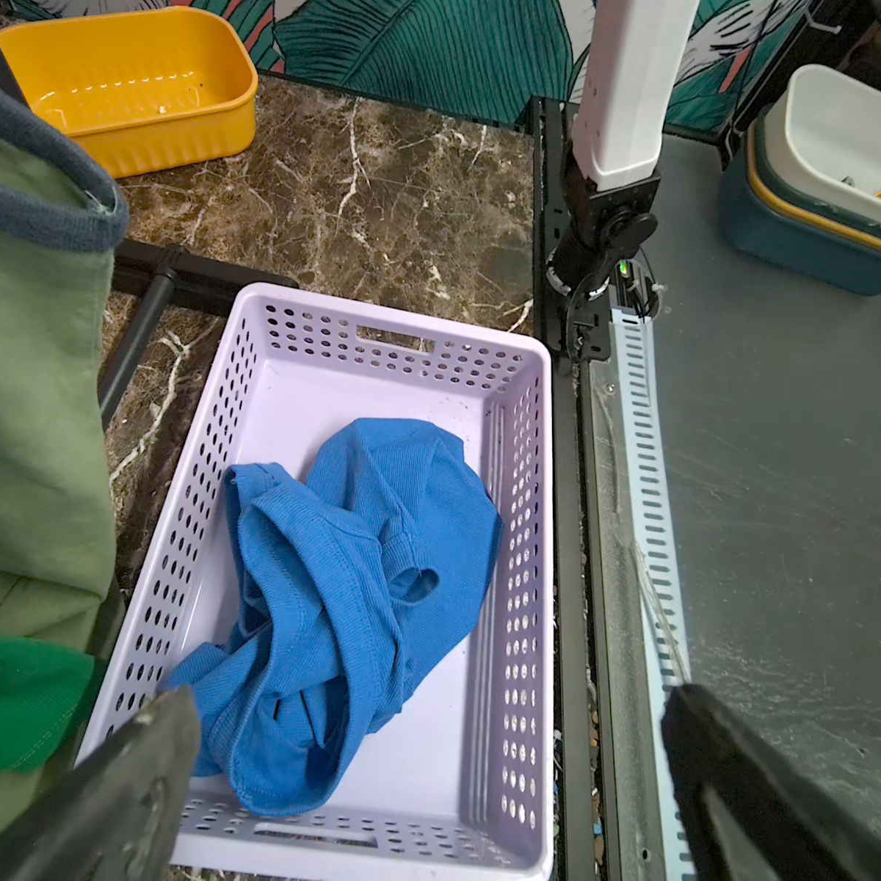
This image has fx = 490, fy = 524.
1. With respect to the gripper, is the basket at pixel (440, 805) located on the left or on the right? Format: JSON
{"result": "right"}
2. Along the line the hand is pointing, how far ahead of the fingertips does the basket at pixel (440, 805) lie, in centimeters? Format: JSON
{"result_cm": 12.9}
